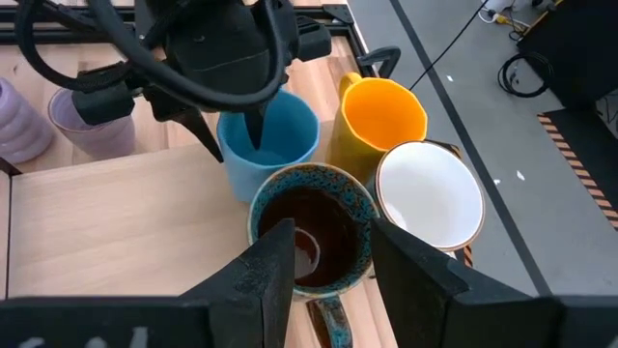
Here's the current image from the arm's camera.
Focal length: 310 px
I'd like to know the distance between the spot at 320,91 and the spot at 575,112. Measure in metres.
2.338 metres.

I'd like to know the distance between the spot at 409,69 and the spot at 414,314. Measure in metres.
2.175 metres.

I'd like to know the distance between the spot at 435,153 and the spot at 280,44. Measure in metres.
0.168 metres.

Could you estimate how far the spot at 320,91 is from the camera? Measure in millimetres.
621 millimetres.

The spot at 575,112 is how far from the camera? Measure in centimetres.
209.5 centimetres.

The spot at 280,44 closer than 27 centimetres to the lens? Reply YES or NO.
YES.

